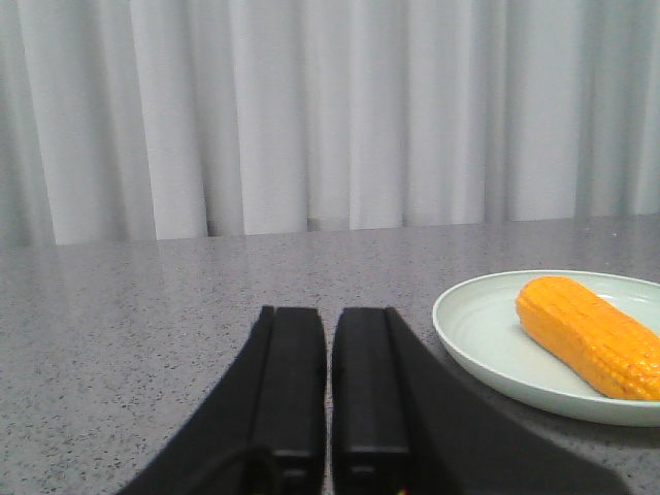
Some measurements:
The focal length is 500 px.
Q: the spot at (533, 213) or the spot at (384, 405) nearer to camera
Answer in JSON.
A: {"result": "spot at (384, 405)"}
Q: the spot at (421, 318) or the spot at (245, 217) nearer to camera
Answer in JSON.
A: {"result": "spot at (421, 318)"}
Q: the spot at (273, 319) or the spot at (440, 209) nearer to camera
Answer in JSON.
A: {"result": "spot at (273, 319)"}
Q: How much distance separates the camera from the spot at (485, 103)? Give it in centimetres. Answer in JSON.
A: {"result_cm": 68.1}
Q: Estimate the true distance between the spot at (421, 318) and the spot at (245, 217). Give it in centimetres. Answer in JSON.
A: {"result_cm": 36.9}
